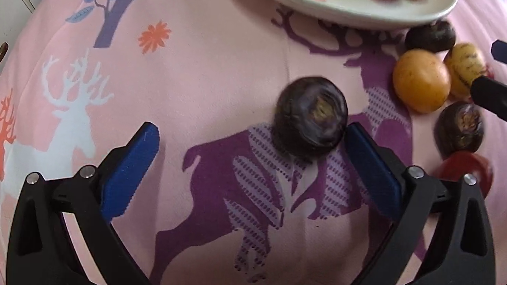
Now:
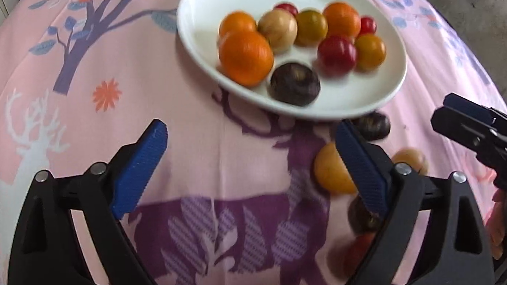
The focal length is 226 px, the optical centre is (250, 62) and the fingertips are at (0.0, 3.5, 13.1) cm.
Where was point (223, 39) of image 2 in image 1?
out of view
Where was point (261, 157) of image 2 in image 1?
[334, 76]
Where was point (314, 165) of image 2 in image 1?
[392, 80]
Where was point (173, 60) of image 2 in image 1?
out of view
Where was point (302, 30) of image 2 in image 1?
out of view
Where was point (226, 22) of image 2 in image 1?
out of view
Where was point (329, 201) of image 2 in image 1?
[411, 122]
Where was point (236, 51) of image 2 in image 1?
out of view
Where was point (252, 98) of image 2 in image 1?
[320, 4]
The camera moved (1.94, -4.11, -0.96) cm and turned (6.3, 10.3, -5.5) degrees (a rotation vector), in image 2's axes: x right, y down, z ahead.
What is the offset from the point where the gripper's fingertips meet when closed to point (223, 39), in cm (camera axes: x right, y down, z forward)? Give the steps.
Match in image 1: out of view, so can't triangulate
Depth by eye ≈ 16.8 cm
Right of the camera = (x - centre x) × depth / focal length = (223 - 250) × 16.8 / 226 = -2.0 cm
Down from the camera = (y - centre y) × depth / focal length = (39 - 62) × 16.8 / 226 = -1.7 cm
Offset = (right, down, depth) - fingertips = (-2.0, -1.7, 16.8) - (0.0, 3.5, 13.1) = (-2.0, -5.2, 3.7) cm
Between the fingers? no
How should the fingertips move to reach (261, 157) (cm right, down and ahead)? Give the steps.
Match in image 1: (334, 76)
Lens distortion: too large to triangulate
Depth by eye ≈ 15.5 cm
Right of the camera ≈ 0.8 cm
Down from the camera ≈ 7.0 cm
Offset = (right, down, depth) - fingertips = (0.8, 7.0, 15.5) - (0.0, 3.5, 13.1) = (0.8, 3.5, 2.4) cm
Between the fingers? no
